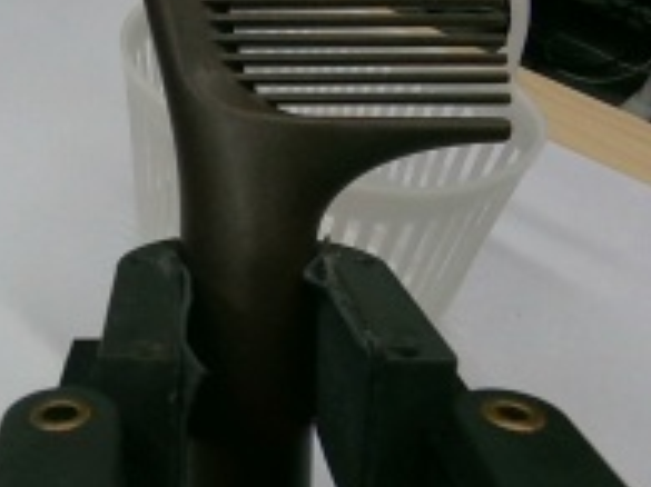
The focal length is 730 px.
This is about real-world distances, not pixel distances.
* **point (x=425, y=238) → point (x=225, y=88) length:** 5.0in
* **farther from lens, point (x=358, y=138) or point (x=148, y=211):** point (x=148, y=211)
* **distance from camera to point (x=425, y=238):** 8.3in
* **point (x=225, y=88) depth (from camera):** 3.6in
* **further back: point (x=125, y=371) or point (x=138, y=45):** point (x=138, y=45)
